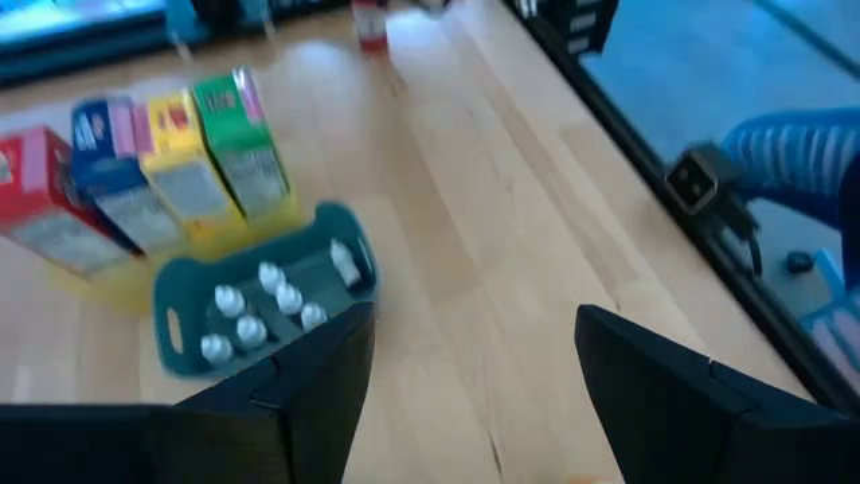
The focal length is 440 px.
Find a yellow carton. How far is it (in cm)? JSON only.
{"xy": [178, 167], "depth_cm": 28.6}
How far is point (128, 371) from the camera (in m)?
0.340
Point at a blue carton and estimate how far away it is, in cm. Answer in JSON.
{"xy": [112, 183], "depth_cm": 28.1}
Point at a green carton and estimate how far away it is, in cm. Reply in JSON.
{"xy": [239, 143], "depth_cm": 29.4}
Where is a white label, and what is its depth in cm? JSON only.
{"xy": [132, 207], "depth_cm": 29.9}
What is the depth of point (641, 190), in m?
0.414
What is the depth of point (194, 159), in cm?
28.6
